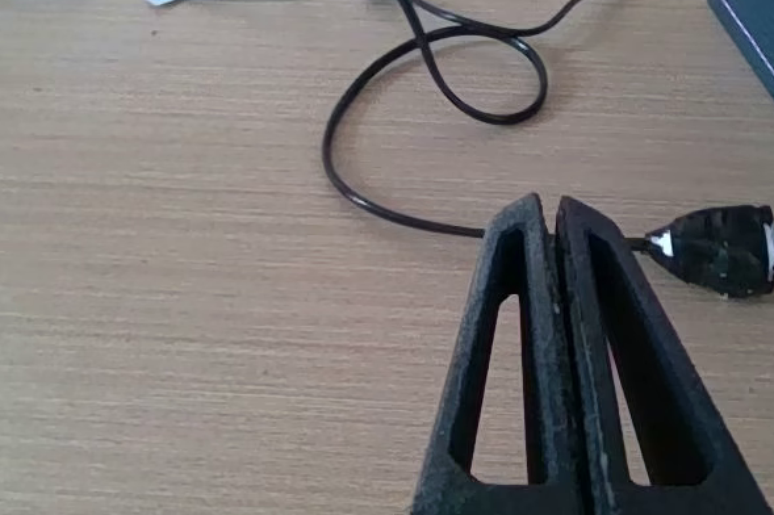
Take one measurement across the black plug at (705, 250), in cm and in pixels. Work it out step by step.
True size ≈ 2.8 cm
Edges: (702, 209), (709, 290)
Apparent size = √((709 - 702)² + (290 - 209)²) = 81 px
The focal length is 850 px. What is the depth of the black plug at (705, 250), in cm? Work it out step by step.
Distance = focal length × true size / apparent size = 850 × 2.8 / 81 = 29.4 cm
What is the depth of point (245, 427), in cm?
26.1
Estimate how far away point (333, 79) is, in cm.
38.1
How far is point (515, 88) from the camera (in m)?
0.379
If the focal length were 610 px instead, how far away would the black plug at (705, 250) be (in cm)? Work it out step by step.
Distance = focal length × true size / apparent size = 610 × 2.8 / 81 = 21.1 cm
